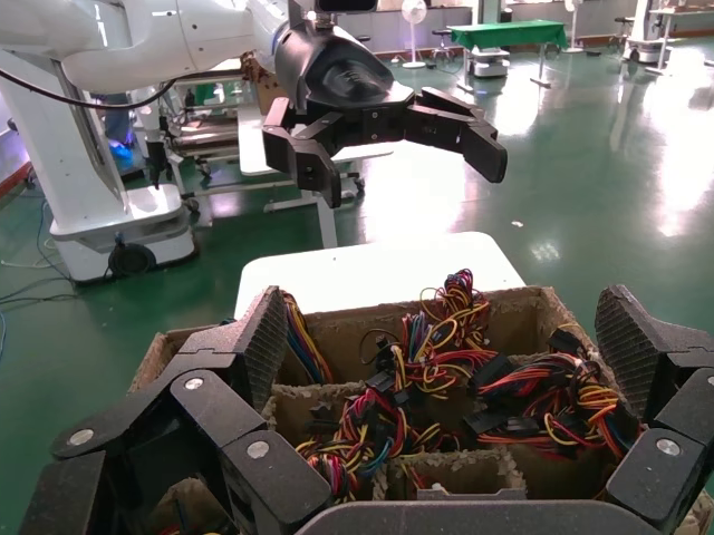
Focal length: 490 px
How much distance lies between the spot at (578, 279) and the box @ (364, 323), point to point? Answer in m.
1.86 m
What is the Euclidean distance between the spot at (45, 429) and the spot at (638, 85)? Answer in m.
5.40 m
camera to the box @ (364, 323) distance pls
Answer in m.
0.49 m
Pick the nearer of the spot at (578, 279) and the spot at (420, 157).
the spot at (578, 279)
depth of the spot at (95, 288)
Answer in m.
2.38 m
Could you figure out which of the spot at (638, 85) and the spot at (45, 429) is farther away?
the spot at (638, 85)
